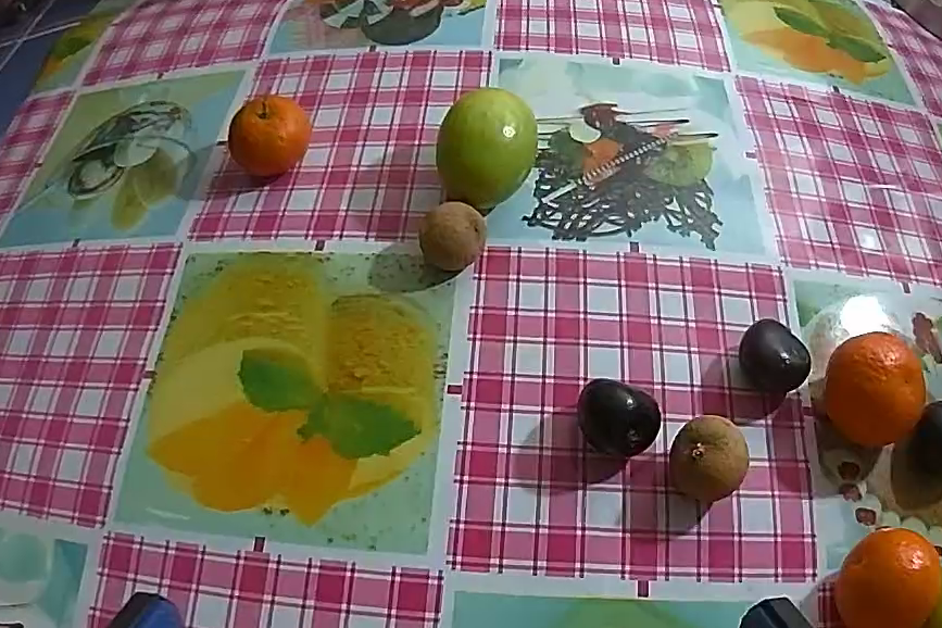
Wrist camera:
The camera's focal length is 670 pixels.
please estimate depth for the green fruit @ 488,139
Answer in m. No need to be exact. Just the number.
0.23
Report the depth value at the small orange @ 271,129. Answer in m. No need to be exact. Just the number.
0.25
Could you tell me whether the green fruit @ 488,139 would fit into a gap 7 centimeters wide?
Yep
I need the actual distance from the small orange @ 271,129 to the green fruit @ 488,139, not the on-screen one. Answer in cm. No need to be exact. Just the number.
9
